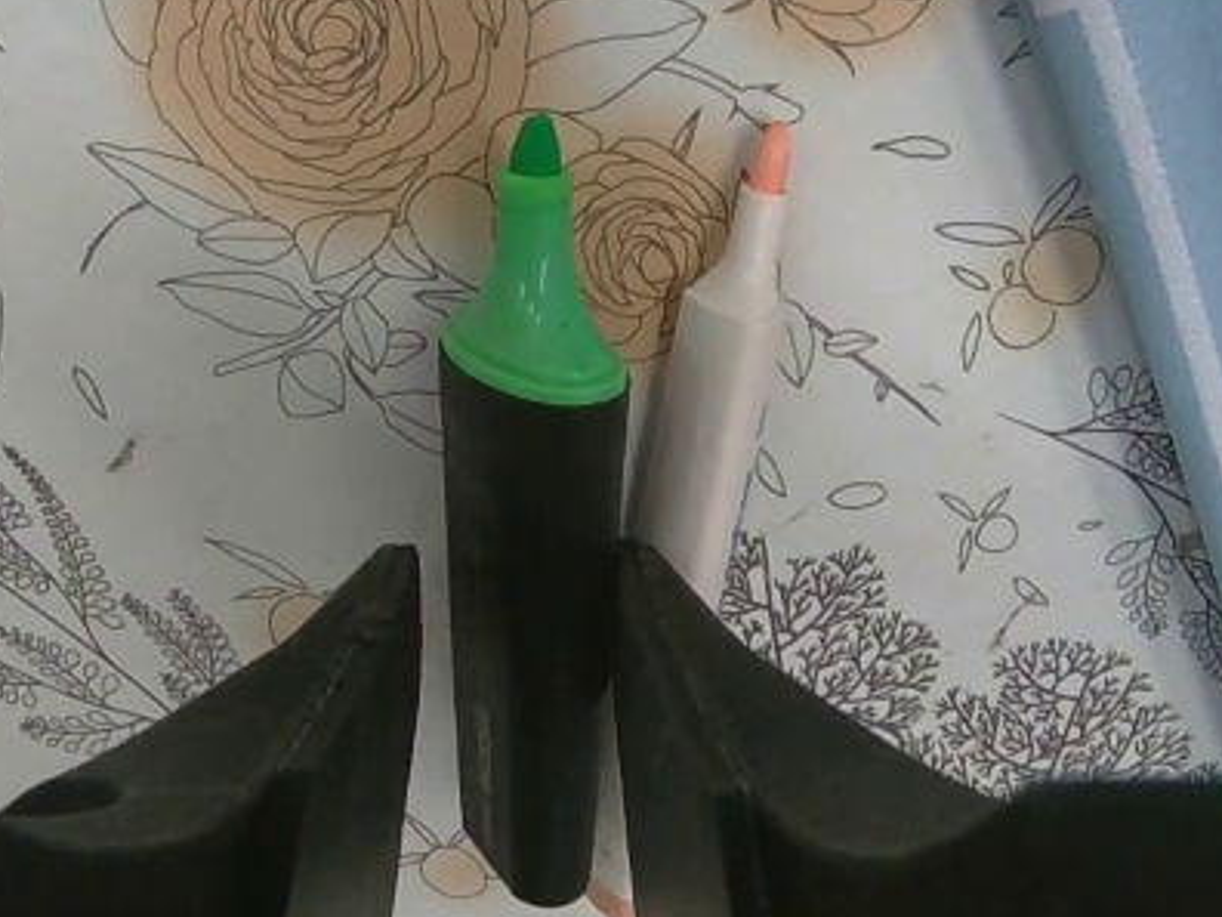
To fit around the marker at <535, 384>, the fingers should spread 2 centimeters.
